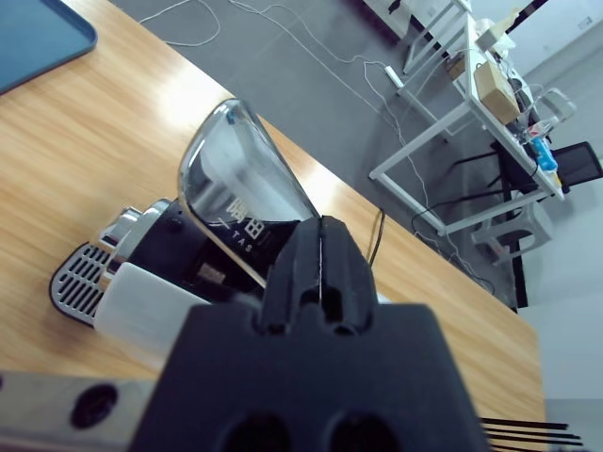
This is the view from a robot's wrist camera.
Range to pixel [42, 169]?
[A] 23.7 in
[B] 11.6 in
B
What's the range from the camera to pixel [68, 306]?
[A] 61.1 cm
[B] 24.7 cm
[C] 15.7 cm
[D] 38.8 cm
B
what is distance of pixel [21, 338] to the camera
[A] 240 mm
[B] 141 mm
A
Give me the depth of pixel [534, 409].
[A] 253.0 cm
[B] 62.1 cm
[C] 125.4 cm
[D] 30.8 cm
B
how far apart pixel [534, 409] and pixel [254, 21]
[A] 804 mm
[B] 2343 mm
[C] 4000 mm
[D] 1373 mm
B
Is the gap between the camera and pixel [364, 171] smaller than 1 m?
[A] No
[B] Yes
A
